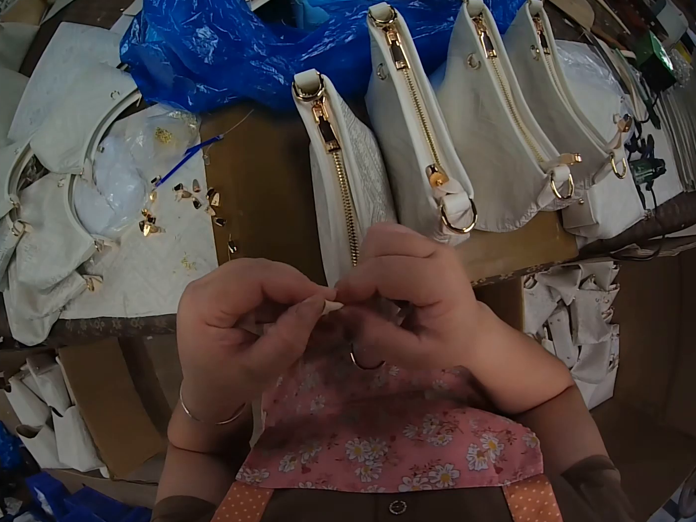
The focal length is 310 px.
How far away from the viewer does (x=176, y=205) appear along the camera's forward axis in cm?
35.9

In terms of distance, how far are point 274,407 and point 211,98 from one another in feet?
1.372

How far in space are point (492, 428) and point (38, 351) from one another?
1.211 meters

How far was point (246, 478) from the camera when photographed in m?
0.176

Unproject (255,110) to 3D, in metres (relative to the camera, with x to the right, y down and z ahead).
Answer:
(-0.114, -0.195, 0.348)

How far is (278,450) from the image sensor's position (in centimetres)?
21.0

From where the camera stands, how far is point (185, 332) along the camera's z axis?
0.452 ft

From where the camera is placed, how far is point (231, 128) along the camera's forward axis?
1.156ft

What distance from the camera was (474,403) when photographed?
0.288 m

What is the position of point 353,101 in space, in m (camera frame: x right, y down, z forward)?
(0.011, -0.178, 0.310)

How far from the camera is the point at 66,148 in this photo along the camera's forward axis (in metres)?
0.305

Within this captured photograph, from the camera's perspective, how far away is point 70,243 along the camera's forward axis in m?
0.300

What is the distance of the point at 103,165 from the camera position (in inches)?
13.13

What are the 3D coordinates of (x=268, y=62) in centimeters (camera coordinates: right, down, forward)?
(-7.5, -20.4, 25.6)
